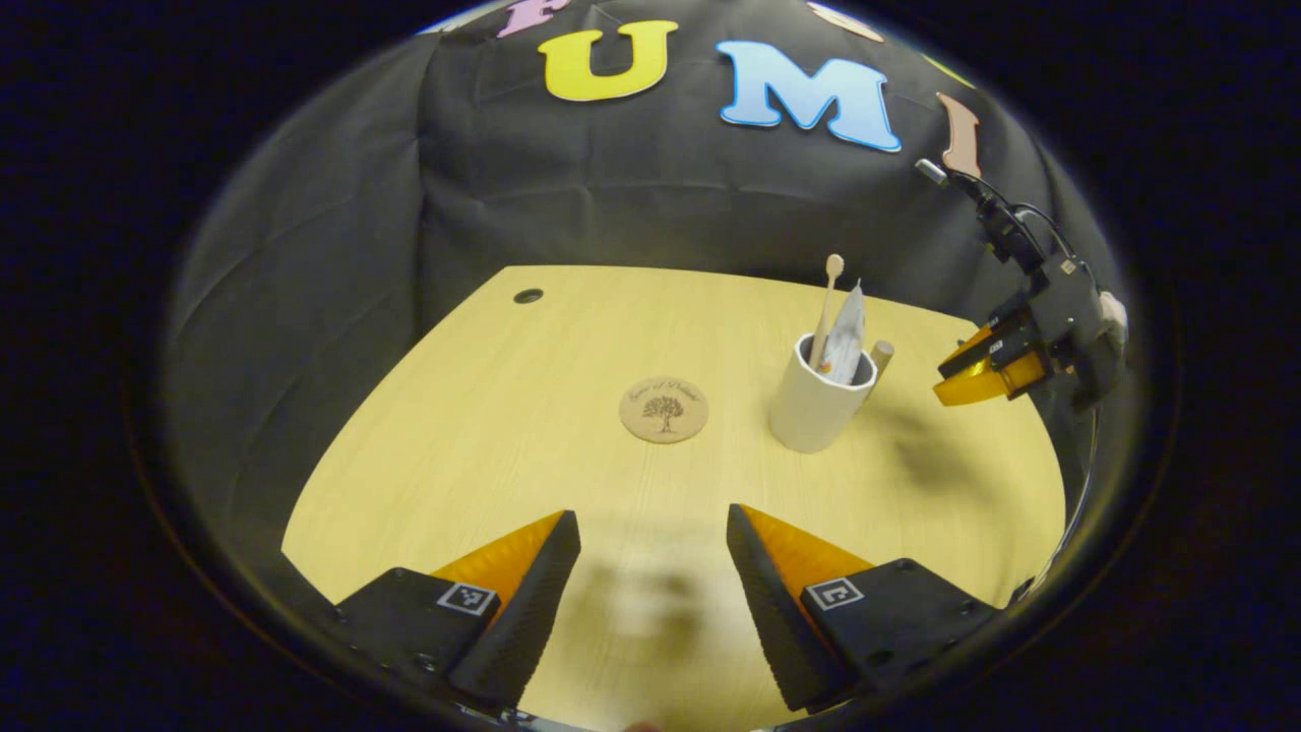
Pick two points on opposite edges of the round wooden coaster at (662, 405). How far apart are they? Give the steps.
True span ≈ 12.4 cm
Edges: (619, 410), (707, 410)
Apparent span = 707 - 619 = 88 px
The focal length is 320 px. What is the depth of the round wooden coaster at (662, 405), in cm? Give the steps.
Distance from the camera = focal length * true span / apparent span = 320 * 12.4 / 88 = 45.1 cm
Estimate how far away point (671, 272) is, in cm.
75.0
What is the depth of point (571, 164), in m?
0.613
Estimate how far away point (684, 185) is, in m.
0.600
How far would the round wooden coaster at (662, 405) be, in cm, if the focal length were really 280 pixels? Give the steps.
Distance from the camera = focal length * true span / apparent span = 280 * 12.4 / 88 = 39.5 cm
